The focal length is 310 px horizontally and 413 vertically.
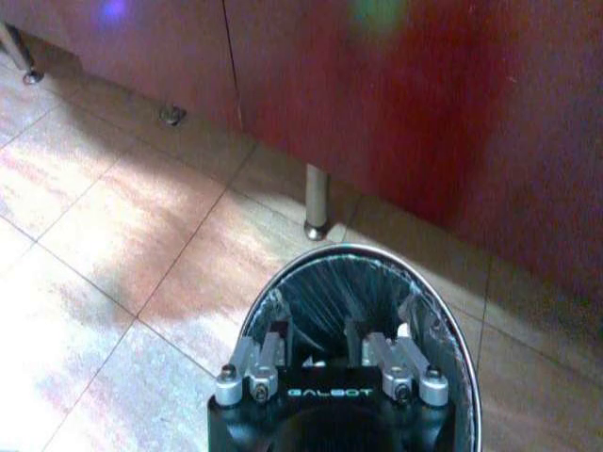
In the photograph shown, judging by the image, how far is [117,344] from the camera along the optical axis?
2.355ft

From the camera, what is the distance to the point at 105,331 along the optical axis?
2.401ft

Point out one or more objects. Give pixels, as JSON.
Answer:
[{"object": "trash bin", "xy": [443, 321]}, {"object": "cabinet leg", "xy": [315, 202]}]

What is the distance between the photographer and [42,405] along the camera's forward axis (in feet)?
2.18
